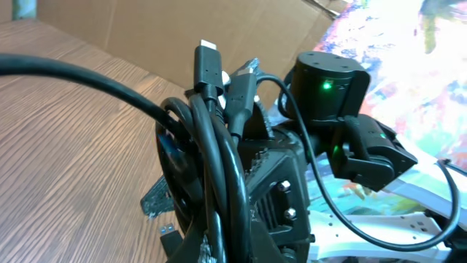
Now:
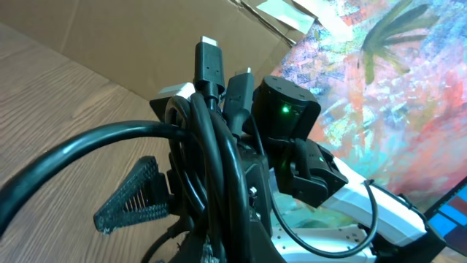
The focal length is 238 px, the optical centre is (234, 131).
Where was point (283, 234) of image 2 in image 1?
[335, 221]
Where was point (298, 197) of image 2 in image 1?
[357, 181]
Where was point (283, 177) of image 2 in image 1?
[336, 160]
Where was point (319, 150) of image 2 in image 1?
[378, 125]
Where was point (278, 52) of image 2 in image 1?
[318, 27]
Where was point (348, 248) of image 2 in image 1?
[414, 239]
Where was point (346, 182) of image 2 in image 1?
[415, 162]
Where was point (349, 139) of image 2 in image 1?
[404, 119]
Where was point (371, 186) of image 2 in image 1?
[447, 167]
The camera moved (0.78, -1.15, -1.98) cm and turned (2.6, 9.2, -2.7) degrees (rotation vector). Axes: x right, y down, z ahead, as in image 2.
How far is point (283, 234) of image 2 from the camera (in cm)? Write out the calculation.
In image 1: (335, 221)
Lens distortion: small
Without the rotation = (335, 221) rotated by (-2.6, -9.2, 2.7) degrees = (289, 232)
Parallax in x = 289 − 283 = 6 px, too small to triangulate
Depth by eye ≈ 39.9 cm
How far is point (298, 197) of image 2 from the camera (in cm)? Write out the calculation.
In image 1: (357, 181)
Lens distortion: small
Without the rotation = (357, 181) rotated by (-2.6, -9.2, 2.7) degrees = (310, 193)
Parallax in x = 310 − 298 = 12 px
Pixels from centre = 310 − 234 = 76 px
Depth = (focal length × move right − pixels from centre × move ahead) ÷ parallax = (238 × 0.78 − 76 × (-1.98)) ÷ 12 = (185.64 − (-150.48)) ÷ 12 = 336.12 ÷ 12 = 28.0 cm
